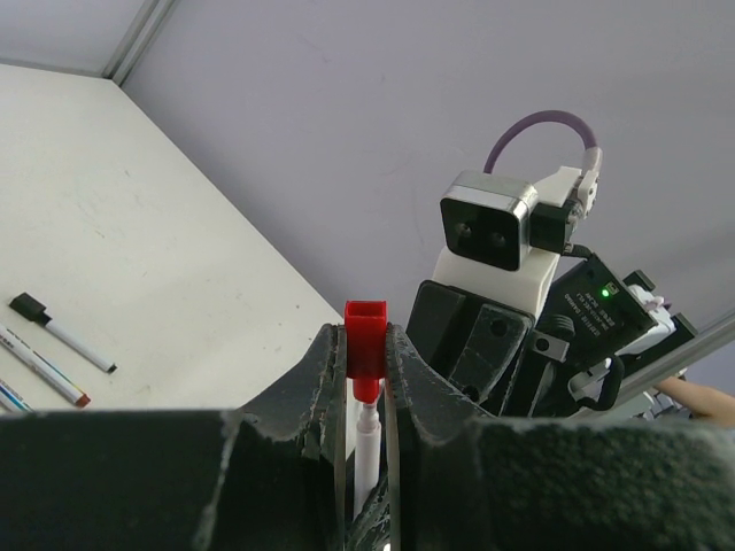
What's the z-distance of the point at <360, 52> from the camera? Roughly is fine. Roughly 71 centimetres.
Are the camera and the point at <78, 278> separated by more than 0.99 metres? Nope.
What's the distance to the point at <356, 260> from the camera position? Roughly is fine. Roughly 81 centimetres.
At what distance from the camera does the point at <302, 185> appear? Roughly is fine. Roughly 79 centimetres.
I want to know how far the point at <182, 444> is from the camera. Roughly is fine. Roughly 3 centimetres.
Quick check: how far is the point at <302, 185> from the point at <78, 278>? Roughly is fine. Roughly 41 centimetres.
